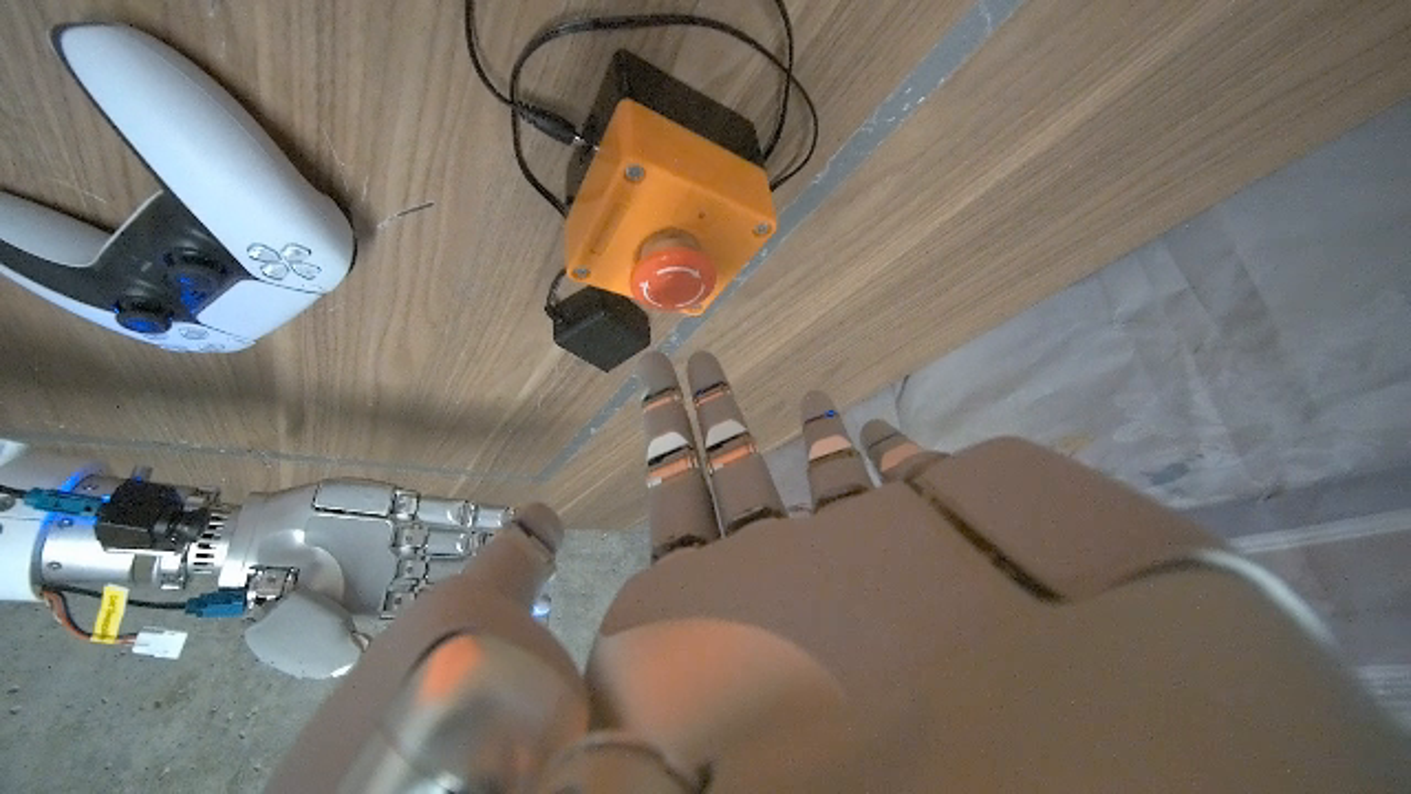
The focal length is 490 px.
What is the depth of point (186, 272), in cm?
22.3
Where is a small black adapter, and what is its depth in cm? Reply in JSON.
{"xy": [600, 320], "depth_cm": 33.0}
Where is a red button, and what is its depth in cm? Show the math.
Pixel: (673, 274)
Endpoints: (631, 279), (715, 279)
Apparent size = 715 - 631 = 84 px
Physical size ~ 3.9 cm
Distance = focal length * physical size / apparent size = 490 * 3.9 / 84 = 22.8 cm
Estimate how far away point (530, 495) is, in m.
0.707
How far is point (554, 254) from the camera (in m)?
0.312
